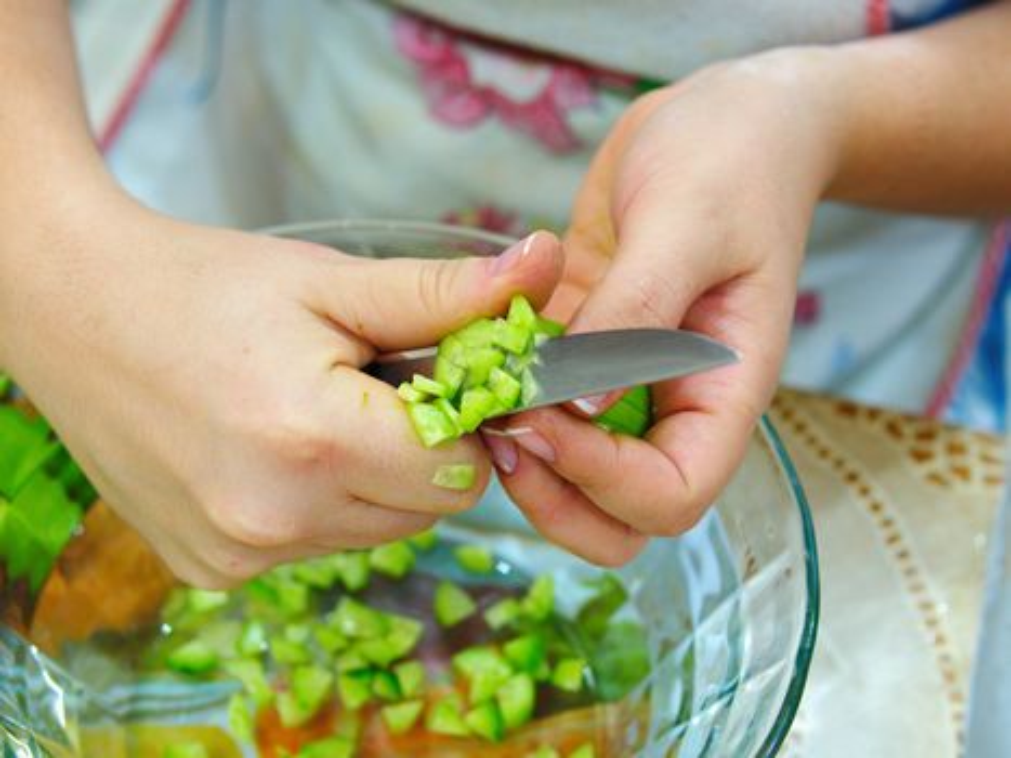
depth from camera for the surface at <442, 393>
56.0 centimeters
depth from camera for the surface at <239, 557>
60.1 centimeters
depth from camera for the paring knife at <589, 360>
55.3 centimeters
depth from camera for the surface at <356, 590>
71.7 centimeters
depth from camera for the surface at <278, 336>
56.1 centimeters
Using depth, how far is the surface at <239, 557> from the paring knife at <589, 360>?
12.3 centimeters
